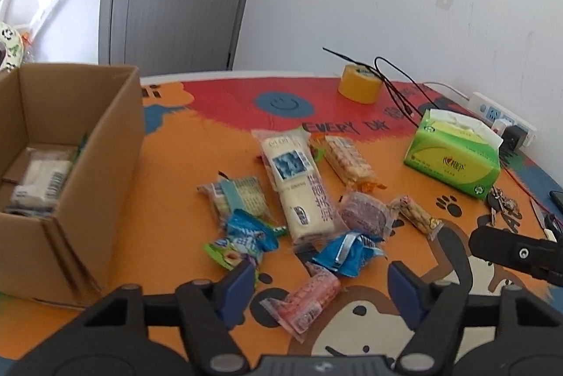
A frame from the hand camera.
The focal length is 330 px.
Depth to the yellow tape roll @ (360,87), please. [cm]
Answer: The depth at the yellow tape roll @ (360,87) is 58.2 centimeters.
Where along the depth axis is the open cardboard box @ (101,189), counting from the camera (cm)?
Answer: The open cardboard box @ (101,189) has a depth from the camera of 18.5 centimeters.
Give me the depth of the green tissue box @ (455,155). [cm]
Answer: From the viewpoint of this photo, the green tissue box @ (455,155) is 41.6 centimeters away.
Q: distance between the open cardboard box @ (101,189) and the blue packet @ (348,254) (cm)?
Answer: The distance separating the open cardboard box @ (101,189) and the blue packet @ (348,254) is roughly 19.7 centimeters.
